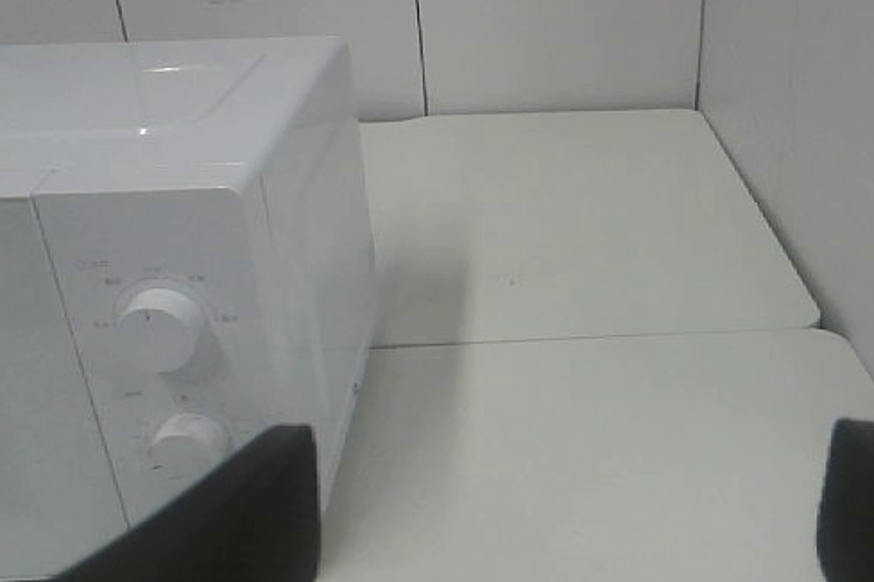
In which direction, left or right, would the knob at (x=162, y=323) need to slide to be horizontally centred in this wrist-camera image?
Right.
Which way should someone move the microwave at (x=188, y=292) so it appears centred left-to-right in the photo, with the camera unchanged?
Right.
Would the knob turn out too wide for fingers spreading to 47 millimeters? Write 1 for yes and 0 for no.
0
